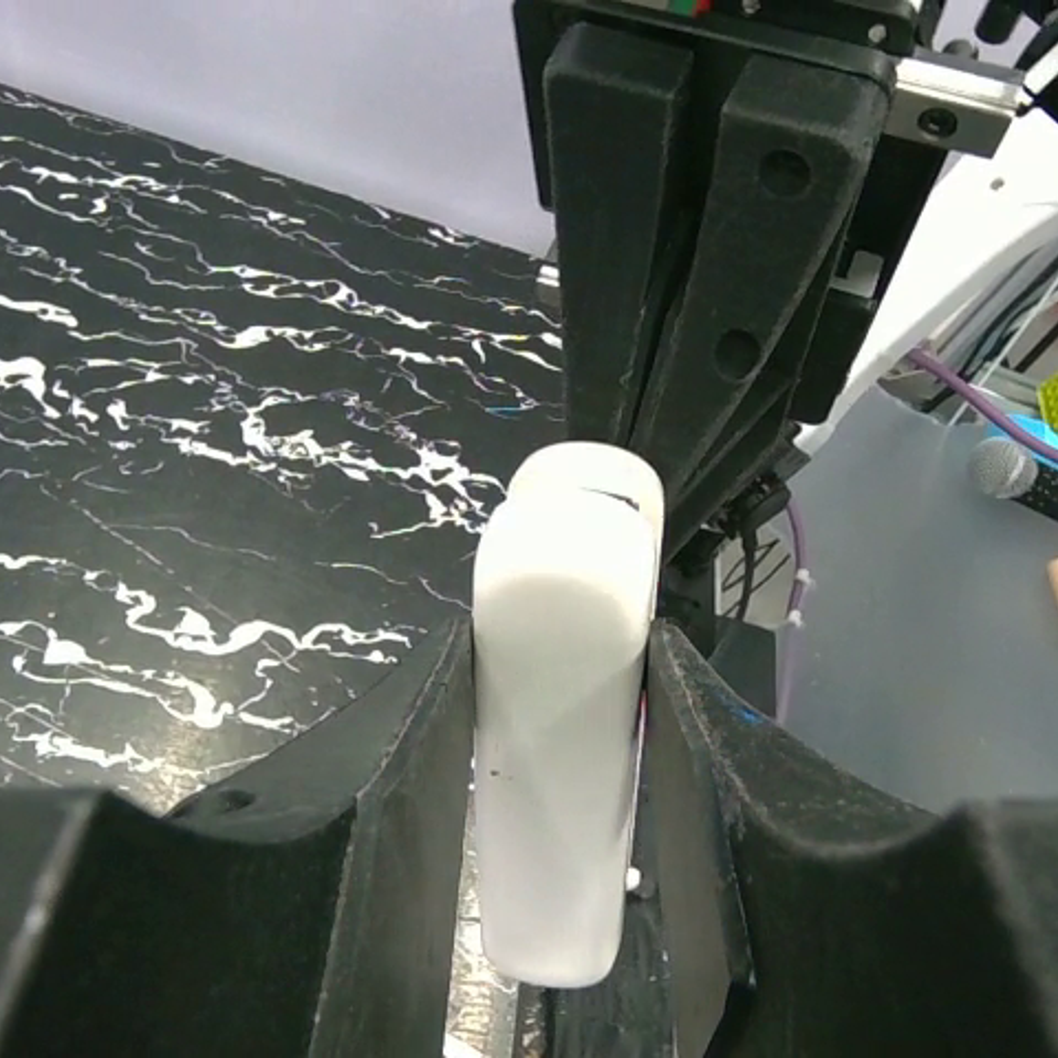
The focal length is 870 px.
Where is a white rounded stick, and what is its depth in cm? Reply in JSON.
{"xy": [569, 552], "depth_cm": 12.8}
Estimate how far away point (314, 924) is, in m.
0.054
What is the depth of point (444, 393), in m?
0.608
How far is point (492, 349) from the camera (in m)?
0.648
